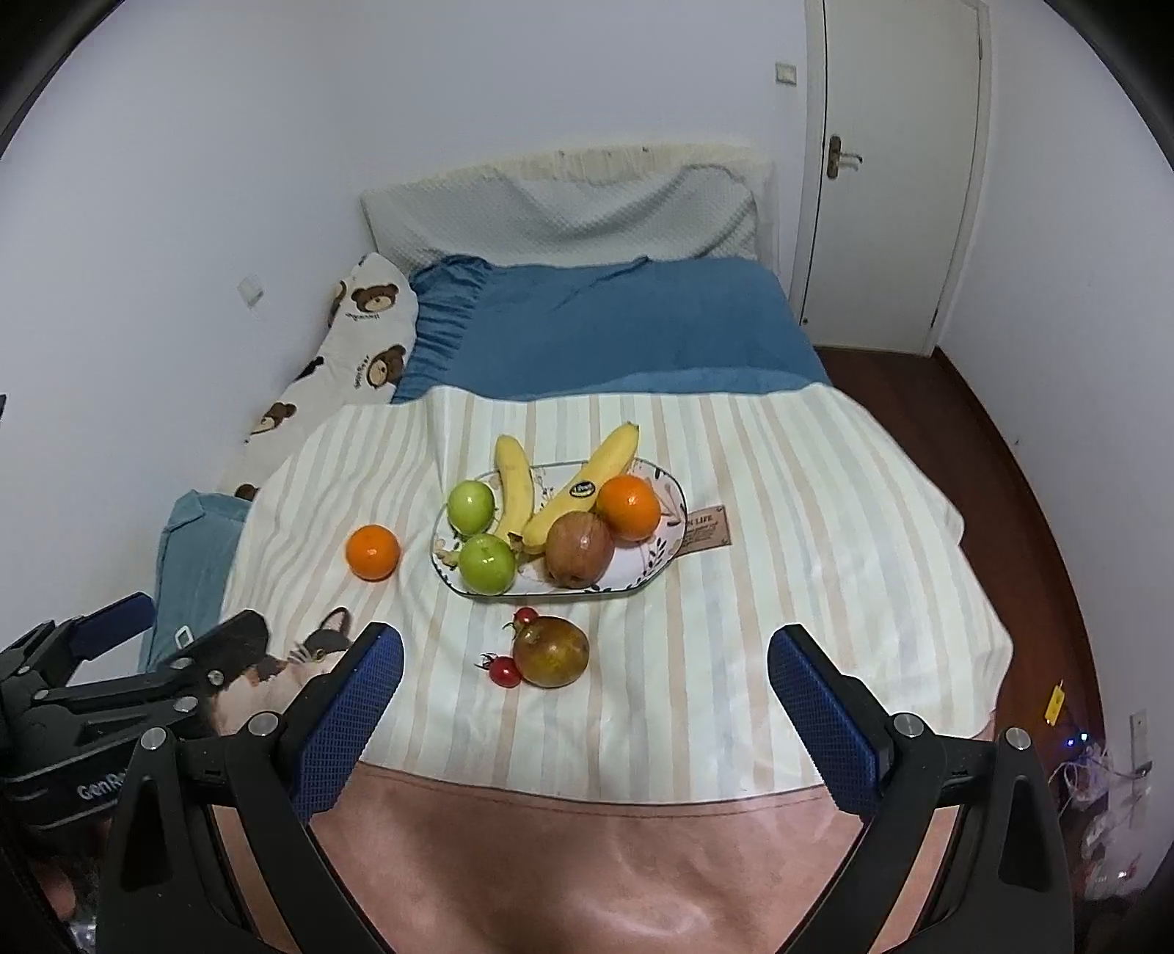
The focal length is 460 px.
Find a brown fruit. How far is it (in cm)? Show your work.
Position in the image: (578, 549)
Endpoints: (579, 511), (579, 588)
Span in pixels = 588 − 511 = 77 px
True span ≈ 6.8 cm
Depth = focal length × true span ÷ span in pixels = 460 × 6.8 ÷ 77 = 40.6 cm
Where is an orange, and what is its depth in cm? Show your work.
Position in the image: (628, 508)
Endpoints: (609, 479), (650, 536)
Span in pixels = √((650 − 609)² + (536 − 479)²) = 70 px
True span ≈ 6.5 cm
Depth = focal length × true span ÷ span in pixels = 460 × 6.5 ÷ 70 = 42.7 cm
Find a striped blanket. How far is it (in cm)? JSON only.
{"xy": [808, 529], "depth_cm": 38.2}
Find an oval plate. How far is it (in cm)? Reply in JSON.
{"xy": [665, 489], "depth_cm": 45.4}
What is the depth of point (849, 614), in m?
0.33
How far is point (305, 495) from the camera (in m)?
0.54
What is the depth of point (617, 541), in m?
0.44
